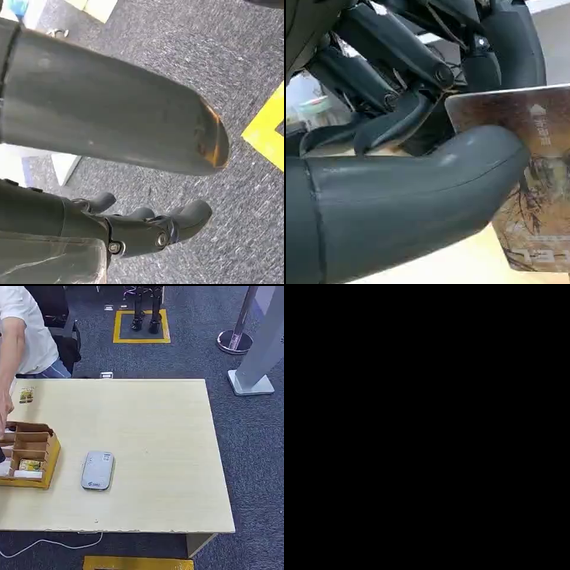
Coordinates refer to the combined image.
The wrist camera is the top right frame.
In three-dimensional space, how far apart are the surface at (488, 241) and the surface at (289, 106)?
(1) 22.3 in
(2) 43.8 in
(2) 43.8 in
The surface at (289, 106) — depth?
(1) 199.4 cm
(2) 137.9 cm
(2) 137.9 cm
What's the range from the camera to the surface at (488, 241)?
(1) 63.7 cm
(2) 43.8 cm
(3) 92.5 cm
(2) 43.8 cm
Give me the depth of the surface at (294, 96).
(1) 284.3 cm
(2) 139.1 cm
(2) 139.1 cm
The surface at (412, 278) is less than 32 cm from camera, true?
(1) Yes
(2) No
(2) No
